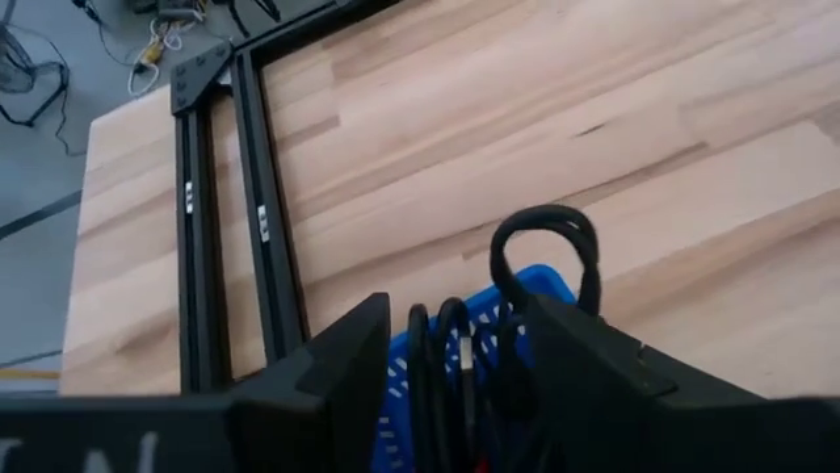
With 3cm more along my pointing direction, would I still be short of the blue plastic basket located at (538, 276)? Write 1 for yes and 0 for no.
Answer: 1
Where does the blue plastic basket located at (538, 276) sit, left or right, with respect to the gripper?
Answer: Right.
